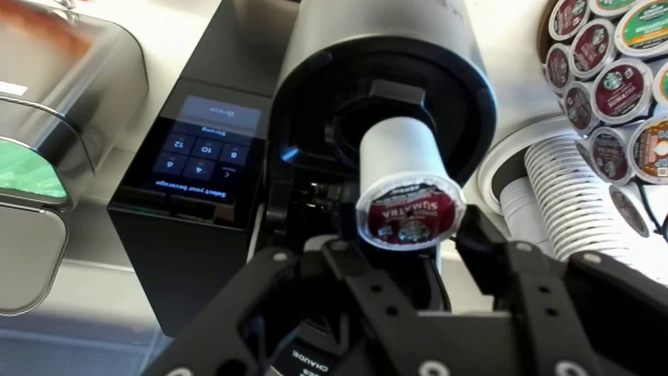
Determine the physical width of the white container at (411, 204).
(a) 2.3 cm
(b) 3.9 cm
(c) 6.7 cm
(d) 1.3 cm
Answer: (b) 3.9 cm
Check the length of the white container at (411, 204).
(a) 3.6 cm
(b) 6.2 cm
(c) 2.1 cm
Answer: (b) 6.2 cm
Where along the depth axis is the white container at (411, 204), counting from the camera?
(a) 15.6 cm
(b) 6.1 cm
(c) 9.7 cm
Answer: (a) 15.6 cm
